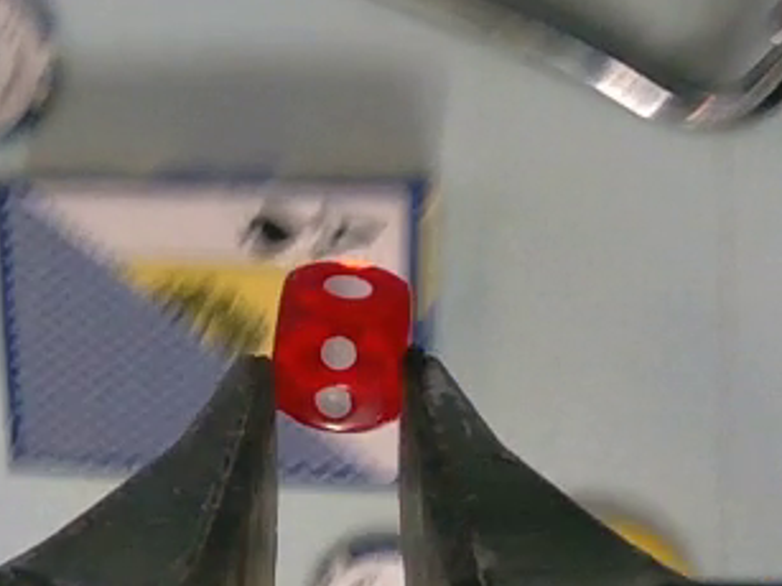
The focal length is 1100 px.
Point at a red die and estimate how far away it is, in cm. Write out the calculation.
Position in the image: (347, 301)
Opposite edges: (330, 428), (352, 266)
Size in the image = √((352 − 330)² + (428 − 266)²) = 163 px
Actual size ≈ 2.1 cm
Depth = focal length × actual size / size in the image = 1100 × 2.1 / 163 = 14.2 cm
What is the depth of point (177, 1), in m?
0.235
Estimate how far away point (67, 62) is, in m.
0.241
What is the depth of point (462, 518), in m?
0.088
